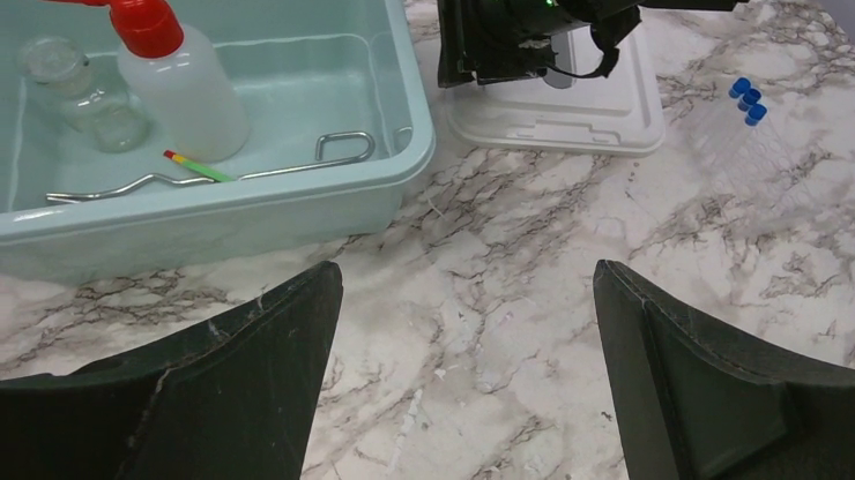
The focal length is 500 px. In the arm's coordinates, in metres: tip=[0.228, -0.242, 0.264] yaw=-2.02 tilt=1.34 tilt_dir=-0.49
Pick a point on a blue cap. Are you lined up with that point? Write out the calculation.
Blue cap: at (743, 84)
Where the gripper would land if lowered straight down: (423, 383)
Gap right in the picture ≈ 0.257 m
Gap up in the picture ≈ 0.237 m
Picture right, in the arm's axes = (cos(yaw), sin(yaw)) = (cos(-2.02), sin(-2.02)) = (-0.434, -0.901)
Picture up, in the arm's axes = (-sin(yaw), cos(yaw)) = (0.901, -0.434)
Move = gap right × picture right + gap up × picture up = 0.257 × (-0.434, -0.901) + 0.237 × (0.901, -0.434) = (0.102, -0.334) m
New position = tip + move = (0.228, -0.242) + (0.102, -0.334) = (0.330, -0.576) m
Length of the move = √(0.102² + (-0.334)²) = 0.349 m
Lined up (within 0.02 m)? 0.349 ≥ 0.02, so no
